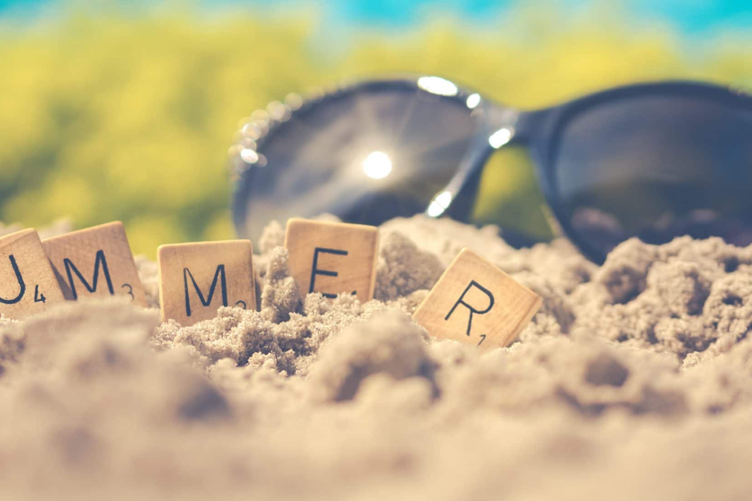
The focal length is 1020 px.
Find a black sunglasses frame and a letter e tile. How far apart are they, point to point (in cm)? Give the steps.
Black sunglasses frame: pixel (547, 141), depth ≈ 27.1 cm
Letter e tile: pixel (332, 258), depth ≈ 19.1 cm
Difference across the image ≈ 5.7 cm
Depth difference = 27.1 − 19.1 = 8.0 cm
Total distance = √(difference across the image² + depth difference²) = √(5.7² + 8.0²) = 9.8 cm
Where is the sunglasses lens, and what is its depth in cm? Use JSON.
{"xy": [678, 171], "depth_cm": 26.6}
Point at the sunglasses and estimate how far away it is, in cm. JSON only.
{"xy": [568, 147], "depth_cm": 27.2}
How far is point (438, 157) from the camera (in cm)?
28.5
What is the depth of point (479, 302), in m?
0.18
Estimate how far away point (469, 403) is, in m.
0.13
